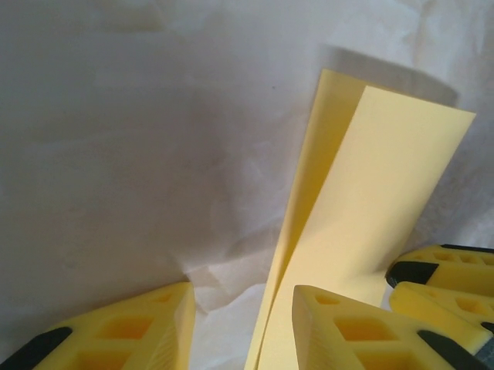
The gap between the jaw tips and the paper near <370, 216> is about 7.6 cm.
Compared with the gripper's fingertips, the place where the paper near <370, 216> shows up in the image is higher.
